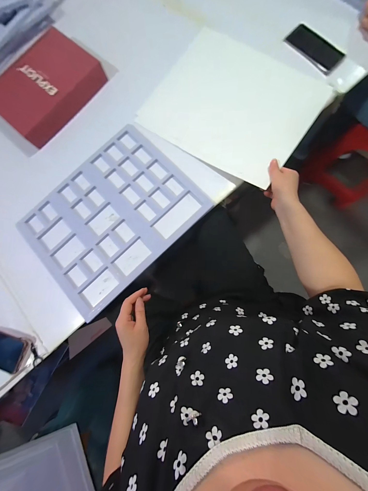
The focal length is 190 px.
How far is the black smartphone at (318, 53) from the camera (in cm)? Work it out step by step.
Edges: (292, 30), (336, 66)
Real span across the view ≈ 16.2 cm
Span in pixels = √((336 - 292)² + (66 - 30)²) = 57 px
Distance from the camera = focal length × real span / span in pixels = 190 × 16.2 / 57 = 54.0 cm
